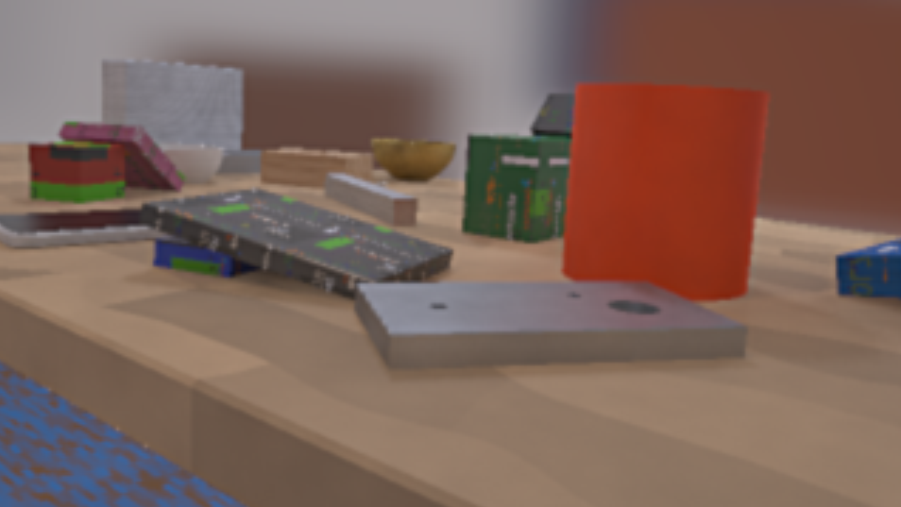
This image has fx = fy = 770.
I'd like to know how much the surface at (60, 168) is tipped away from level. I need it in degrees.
90
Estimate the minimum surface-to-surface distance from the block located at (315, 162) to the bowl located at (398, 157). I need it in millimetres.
42
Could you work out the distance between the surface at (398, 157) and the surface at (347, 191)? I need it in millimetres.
201
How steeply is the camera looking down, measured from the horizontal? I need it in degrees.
11
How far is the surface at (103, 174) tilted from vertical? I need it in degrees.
0
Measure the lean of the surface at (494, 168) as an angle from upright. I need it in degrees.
0
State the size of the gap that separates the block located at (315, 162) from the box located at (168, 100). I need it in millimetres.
165
